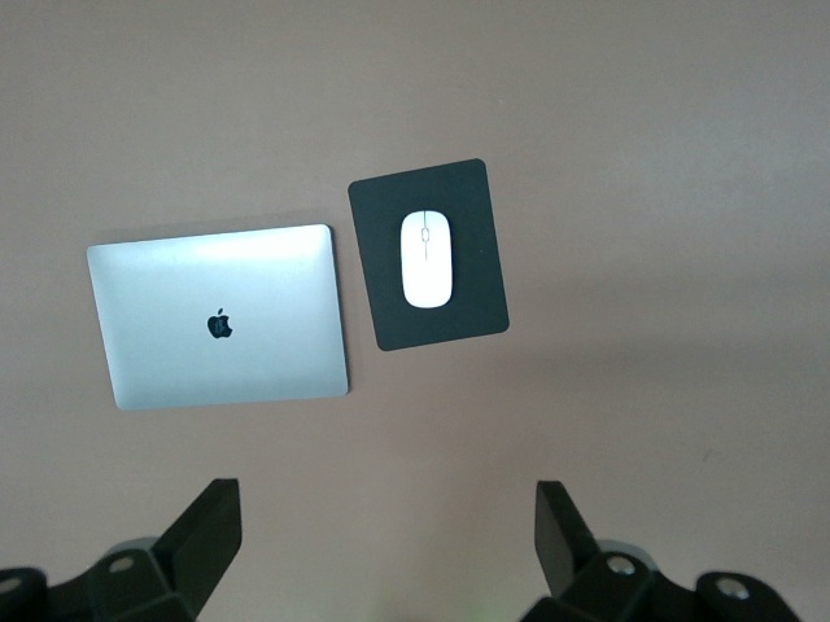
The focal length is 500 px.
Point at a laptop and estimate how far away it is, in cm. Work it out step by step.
Pixel: (226, 318)
Endpoints: (102, 331), (338, 309)
Span in pixels = √((338 − 102)² + (331 − 309)²) = 237 px
True span ≈ 30.5 cm
Depth = focal length × true span / span in pixels = 500 × 30.5 / 237 = 64.3 cm
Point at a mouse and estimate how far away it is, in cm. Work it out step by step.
Pixel: (424, 230)
Endpoints: (426, 210), (426, 307)
Span in pixels = 307 − 210 = 97 px
True span ≈ 11.4 cm
Depth = focal length × true span / span in pixels = 500 × 11.4 / 97 = 58.8 cm
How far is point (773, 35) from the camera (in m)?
0.56
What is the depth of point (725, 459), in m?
0.63
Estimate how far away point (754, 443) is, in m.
0.63
